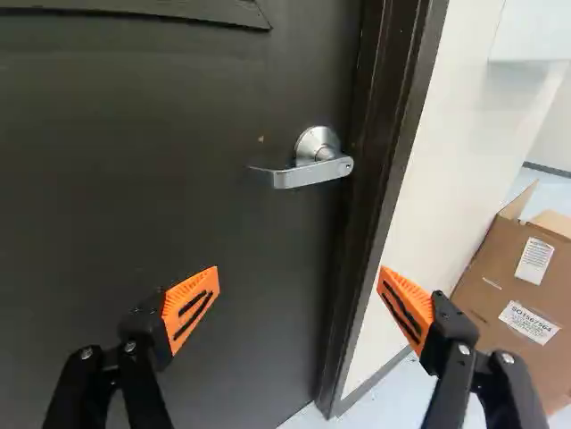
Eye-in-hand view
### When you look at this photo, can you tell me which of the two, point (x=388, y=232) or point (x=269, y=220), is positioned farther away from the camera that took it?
Point (x=388, y=232) is further.

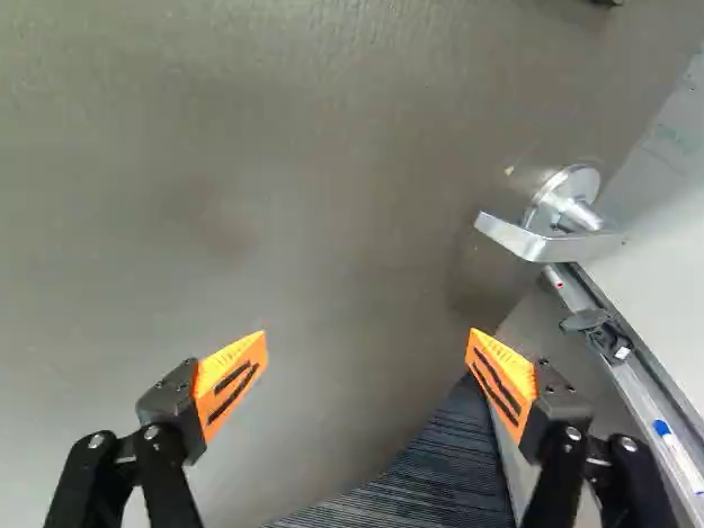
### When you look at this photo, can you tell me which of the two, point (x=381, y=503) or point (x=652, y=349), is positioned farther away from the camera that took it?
Point (x=381, y=503) is further.

